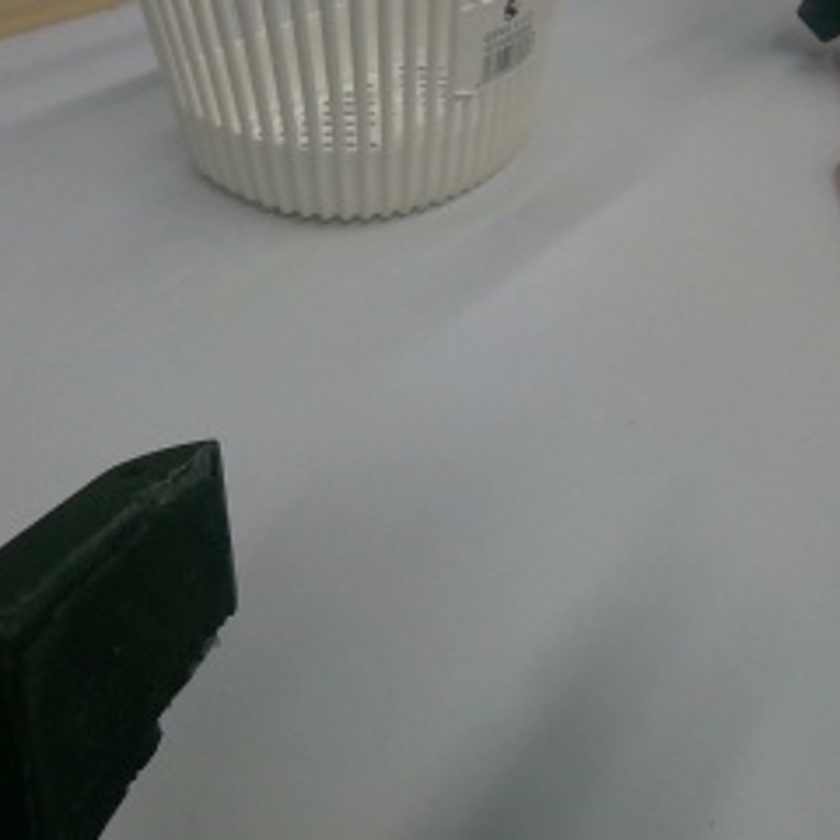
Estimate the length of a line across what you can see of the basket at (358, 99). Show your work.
True span: about 12.6 cm
Opposite edges: (176, 110), (530, 110)
Apparent span = 530 - 176 = 354 px
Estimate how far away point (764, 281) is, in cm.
28.5
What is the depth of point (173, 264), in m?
0.255
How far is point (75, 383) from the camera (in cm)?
22.0
